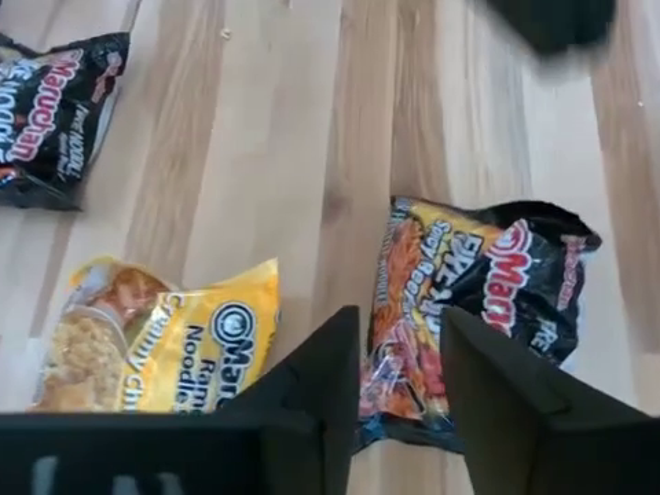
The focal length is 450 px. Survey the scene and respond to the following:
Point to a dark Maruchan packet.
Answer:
(479, 310)

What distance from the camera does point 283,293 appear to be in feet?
0.901

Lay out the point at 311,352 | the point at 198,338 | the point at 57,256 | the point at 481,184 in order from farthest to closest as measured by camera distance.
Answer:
the point at 57,256 → the point at 481,184 → the point at 198,338 → the point at 311,352

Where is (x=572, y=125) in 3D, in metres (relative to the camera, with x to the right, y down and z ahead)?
(0.156, -0.078, 0.275)

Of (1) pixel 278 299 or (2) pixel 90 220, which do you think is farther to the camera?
(2) pixel 90 220

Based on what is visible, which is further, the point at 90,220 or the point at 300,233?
the point at 90,220

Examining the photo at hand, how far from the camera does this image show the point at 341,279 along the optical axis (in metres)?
0.270

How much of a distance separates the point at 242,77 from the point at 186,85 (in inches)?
1.80

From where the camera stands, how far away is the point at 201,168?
32.3 cm

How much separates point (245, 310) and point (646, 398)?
0.212 meters

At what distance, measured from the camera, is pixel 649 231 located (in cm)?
24.1

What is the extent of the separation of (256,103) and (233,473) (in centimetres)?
32.6

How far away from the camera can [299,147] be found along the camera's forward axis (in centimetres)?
31.2

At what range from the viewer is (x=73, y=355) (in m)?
0.234

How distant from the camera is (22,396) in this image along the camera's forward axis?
0.287 metres

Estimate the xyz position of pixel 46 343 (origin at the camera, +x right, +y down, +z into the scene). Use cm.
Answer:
(-18.0, 6.1, 29.8)

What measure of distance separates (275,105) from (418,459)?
252 millimetres

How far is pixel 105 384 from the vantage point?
0.233 m
